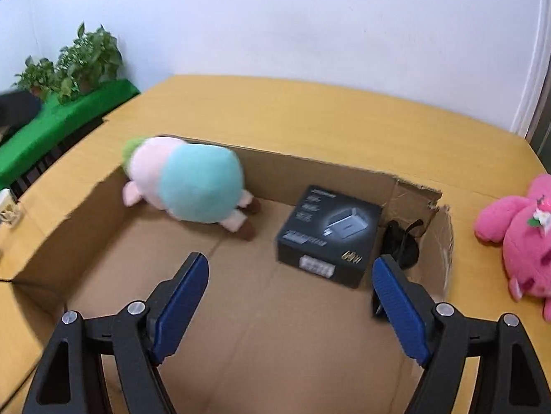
* **width across the black product box at (331,235) (cm):** 10
* **the open cardboard box at (80,222) distance from viewpoint (cm):** 26
* **the black product box at (331,235) camera depth (cm):** 26
